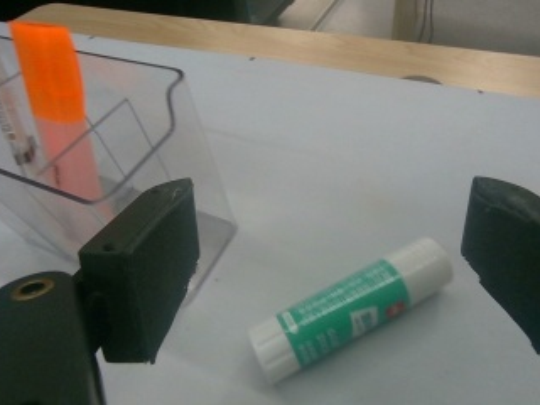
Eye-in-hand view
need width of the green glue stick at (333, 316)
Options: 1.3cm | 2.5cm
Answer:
2.5cm
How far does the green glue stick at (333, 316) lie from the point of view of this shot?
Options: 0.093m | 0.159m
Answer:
0.159m
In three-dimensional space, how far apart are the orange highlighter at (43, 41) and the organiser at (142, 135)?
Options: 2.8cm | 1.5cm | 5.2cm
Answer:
5.2cm
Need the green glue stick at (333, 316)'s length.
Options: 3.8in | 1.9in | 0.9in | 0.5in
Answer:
3.8in
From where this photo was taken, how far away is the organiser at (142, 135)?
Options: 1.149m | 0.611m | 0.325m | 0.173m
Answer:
0.173m
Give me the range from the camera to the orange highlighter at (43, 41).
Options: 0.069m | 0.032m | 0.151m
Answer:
0.151m
